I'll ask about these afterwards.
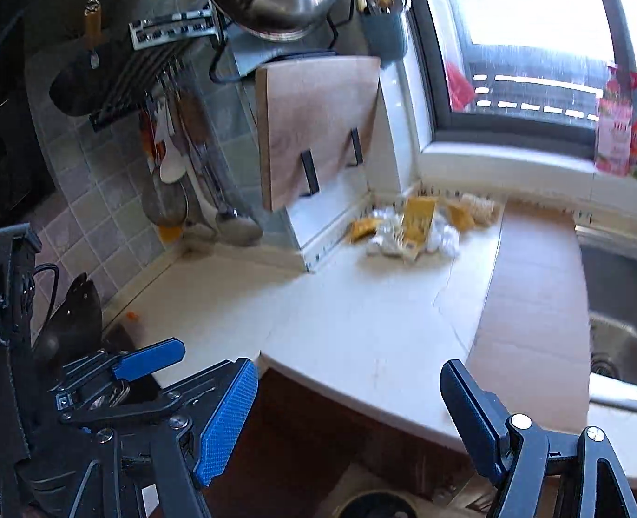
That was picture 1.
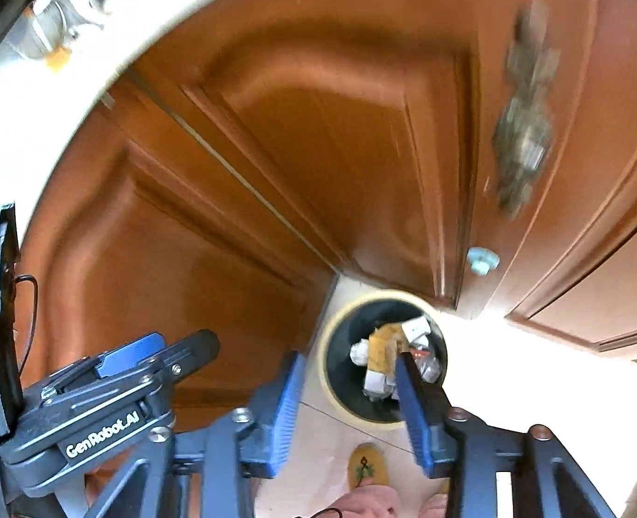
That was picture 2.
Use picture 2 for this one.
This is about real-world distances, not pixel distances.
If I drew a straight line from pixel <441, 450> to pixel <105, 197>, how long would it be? Approximately 33.4 cm.
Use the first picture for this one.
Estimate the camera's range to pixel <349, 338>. Approximately 43.0 cm.
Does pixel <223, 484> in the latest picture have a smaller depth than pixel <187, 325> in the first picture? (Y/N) Y.
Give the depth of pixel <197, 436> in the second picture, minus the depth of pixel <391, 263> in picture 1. -47.2 cm.
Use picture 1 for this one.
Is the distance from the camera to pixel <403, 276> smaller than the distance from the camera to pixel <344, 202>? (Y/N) Y.
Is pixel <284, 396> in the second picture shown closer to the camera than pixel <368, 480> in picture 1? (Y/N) Y.
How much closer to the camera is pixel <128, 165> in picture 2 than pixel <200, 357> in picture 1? 22.6 cm.
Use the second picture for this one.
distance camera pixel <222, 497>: Approximately 4.4 cm.
